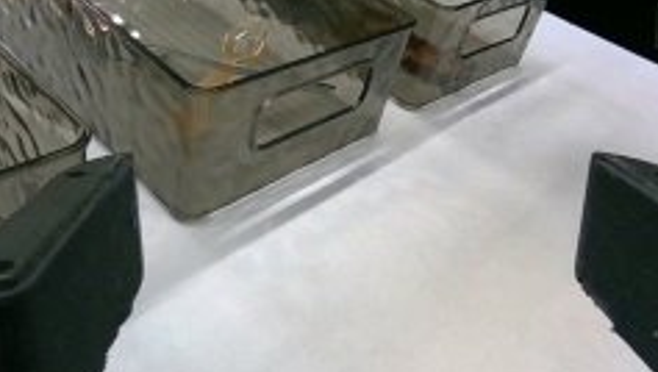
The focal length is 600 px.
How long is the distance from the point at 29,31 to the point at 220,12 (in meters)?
0.153

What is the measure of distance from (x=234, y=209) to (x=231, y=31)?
0.594 ft

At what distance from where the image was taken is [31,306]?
0.217 feet

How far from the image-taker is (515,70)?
481mm

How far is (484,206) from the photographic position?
1.123 ft

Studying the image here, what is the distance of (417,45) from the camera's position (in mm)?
376

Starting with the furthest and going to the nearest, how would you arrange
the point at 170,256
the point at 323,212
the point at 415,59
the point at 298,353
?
1. the point at 415,59
2. the point at 323,212
3. the point at 170,256
4. the point at 298,353

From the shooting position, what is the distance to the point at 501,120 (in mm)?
417

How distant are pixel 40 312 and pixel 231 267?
205 millimetres

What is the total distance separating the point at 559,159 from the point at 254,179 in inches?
8.32

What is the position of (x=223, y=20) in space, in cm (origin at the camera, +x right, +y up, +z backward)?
(-7.9, 12.3, -44.0)

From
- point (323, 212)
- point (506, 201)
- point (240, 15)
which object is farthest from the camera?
point (240, 15)

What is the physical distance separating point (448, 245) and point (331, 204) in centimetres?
6.3

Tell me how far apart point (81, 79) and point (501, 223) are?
234 mm

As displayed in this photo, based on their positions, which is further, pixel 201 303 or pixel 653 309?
pixel 201 303

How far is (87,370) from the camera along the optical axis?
0.082 meters

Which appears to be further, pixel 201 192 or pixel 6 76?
pixel 201 192

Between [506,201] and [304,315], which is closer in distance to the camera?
[304,315]

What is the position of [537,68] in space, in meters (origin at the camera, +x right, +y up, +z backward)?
(0.170, 0.097, -0.491)

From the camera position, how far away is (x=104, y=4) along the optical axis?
1.392 ft

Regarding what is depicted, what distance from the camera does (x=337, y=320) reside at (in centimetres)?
26.3

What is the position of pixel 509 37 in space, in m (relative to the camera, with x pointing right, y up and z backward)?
(0.133, 0.110, -0.442)

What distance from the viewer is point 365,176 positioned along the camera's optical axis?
34.1 centimetres
